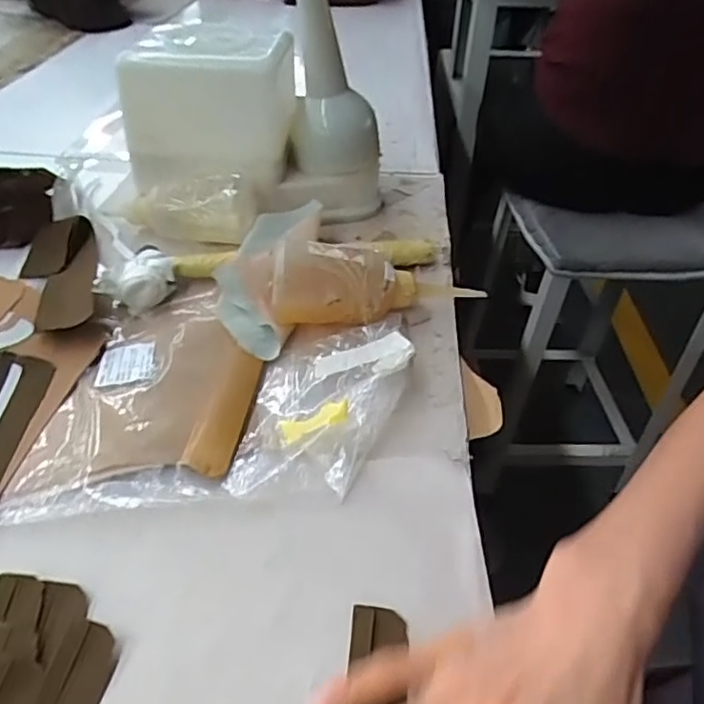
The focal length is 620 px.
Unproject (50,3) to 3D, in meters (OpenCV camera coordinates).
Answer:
(-0.621, -0.716, 1.229)

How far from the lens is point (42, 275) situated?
0.54 metres

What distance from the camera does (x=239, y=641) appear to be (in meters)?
0.32

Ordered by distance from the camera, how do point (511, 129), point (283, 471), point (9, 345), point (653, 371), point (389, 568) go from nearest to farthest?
point (389, 568), point (283, 471), point (9, 345), point (511, 129), point (653, 371)

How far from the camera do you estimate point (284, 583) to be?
1.126ft

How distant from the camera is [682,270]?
1.00 m

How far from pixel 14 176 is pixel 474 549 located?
0.50 meters

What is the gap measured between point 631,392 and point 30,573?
1.51 m

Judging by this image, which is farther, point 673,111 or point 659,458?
point 673,111

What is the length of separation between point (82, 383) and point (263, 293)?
0.16 m

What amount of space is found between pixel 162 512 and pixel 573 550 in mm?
222

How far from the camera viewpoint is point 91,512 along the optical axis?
358 millimetres

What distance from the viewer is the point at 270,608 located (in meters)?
0.33

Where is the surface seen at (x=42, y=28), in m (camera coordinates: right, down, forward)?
(-0.648, -0.677, 1.253)

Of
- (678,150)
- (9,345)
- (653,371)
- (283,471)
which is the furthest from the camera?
(653,371)

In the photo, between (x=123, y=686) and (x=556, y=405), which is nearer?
(x=123, y=686)

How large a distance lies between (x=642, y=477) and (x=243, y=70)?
45.7 cm

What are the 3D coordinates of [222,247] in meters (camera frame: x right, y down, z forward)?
(-0.122, -0.098, 0.576)

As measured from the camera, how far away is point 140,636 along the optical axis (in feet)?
1.04

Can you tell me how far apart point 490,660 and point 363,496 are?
4.77 inches

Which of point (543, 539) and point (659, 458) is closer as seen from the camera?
point (659, 458)

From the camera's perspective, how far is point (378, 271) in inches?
19.14

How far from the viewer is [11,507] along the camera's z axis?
37.0 cm
